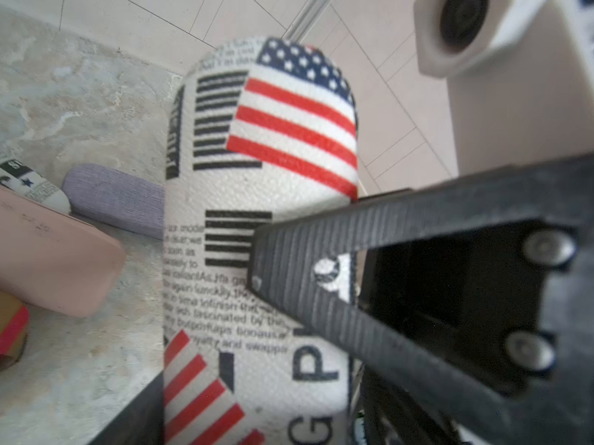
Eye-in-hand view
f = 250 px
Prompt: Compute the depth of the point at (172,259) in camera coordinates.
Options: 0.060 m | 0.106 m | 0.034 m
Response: 0.060 m

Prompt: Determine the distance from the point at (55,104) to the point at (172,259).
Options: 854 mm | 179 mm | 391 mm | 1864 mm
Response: 391 mm

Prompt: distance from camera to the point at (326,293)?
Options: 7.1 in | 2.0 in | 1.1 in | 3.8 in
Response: 2.0 in

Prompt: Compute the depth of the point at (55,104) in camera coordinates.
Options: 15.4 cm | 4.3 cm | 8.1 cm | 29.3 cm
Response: 29.3 cm

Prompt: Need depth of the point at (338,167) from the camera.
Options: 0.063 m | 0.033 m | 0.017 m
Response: 0.063 m

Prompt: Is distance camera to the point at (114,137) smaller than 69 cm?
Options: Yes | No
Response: Yes

